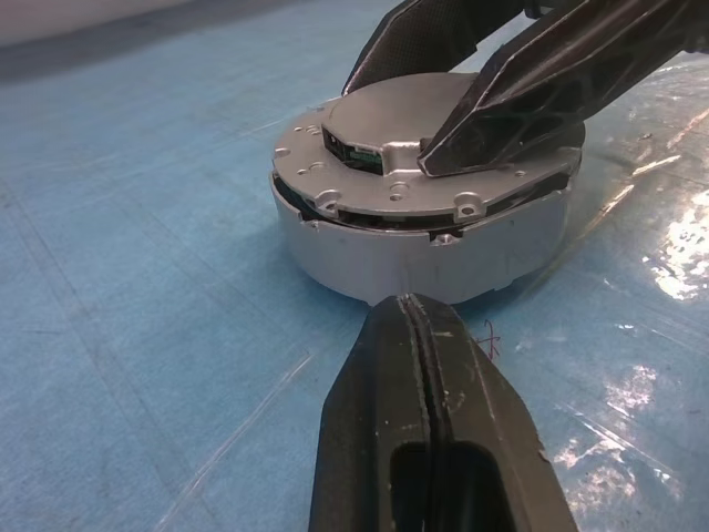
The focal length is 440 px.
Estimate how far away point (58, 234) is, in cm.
18.5
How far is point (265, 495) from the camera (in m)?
0.10
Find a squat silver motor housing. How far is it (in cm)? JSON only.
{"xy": [378, 229], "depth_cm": 10.4}
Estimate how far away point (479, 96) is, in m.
0.10
